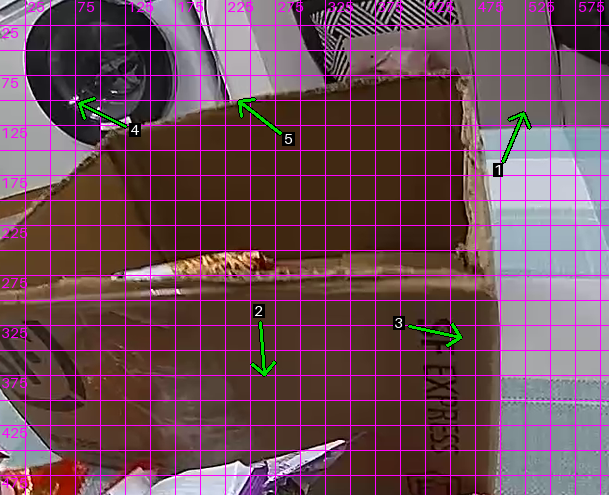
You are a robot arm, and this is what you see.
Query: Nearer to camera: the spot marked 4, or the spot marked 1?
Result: the spot marked 1
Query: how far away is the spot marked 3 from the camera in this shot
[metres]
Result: approx. 0.149 metres
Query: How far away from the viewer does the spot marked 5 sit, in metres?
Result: approx. 0.313 metres
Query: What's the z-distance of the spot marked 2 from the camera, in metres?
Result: approx. 0.179 metres
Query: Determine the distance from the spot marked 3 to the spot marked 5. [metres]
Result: approx. 0.208 metres
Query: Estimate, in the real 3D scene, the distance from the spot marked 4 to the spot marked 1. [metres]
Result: approx. 1.452 metres
